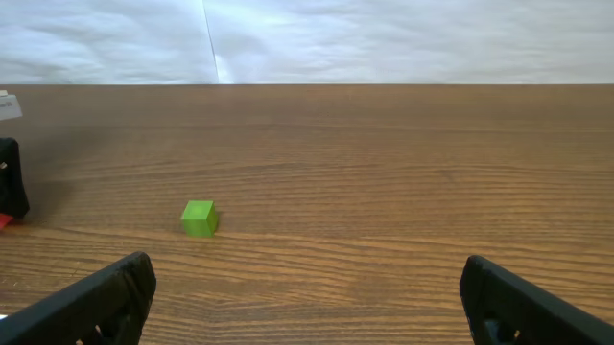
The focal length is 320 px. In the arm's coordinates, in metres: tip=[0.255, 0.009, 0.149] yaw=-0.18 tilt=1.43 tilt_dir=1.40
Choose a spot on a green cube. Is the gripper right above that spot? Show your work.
Green cube: pixel (198, 218)
Going straight down, the gripper lands: below the picture
Error right in the picture ≈ -0.117 m
Error up in the picture ≈ 0.165 m
Picture right, in the arm's axes = (cos(yaw), sin(yaw)) = (cos(-0.18), sin(-0.18)) = (0.984, -0.179)
Picture up, in the arm's axes = (-sin(yaw), cos(yaw)) = (0.179, 0.984)
Move = error right * picture right + error up * picture up = -0.117 * (0.984, -0.179) + 0.165 * (0.179, 0.984) = (-0.086, 0.183) m
Goal = tip + move = (0.255, 0.009) + (-0.086, 0.183) = (0.169, 0.192) m
Distance to move = sqrt((-0.086)^2 + 0.183^2) = 0.202 m
Lined up (within 0.02 m)? 0.202 >= 0.02, so no
